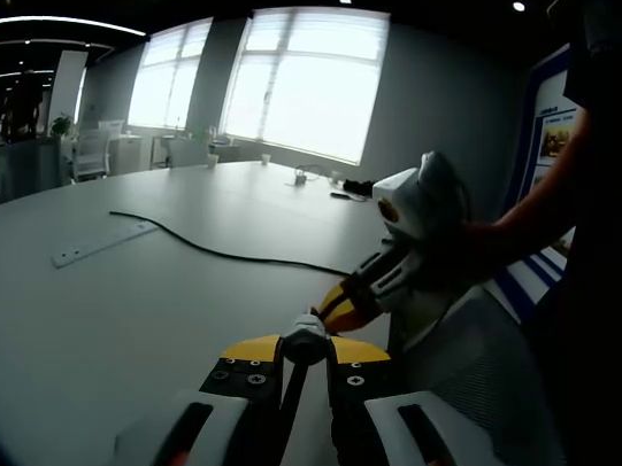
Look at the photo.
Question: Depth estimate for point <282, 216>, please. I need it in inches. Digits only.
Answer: 32.5

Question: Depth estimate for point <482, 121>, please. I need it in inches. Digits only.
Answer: 71.6

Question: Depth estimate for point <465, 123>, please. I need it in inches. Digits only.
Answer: 74.9

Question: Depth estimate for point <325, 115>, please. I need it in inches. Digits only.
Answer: 99.7

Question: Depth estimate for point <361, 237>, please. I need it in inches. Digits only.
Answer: 32.2

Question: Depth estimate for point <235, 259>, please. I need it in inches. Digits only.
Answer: 19.6

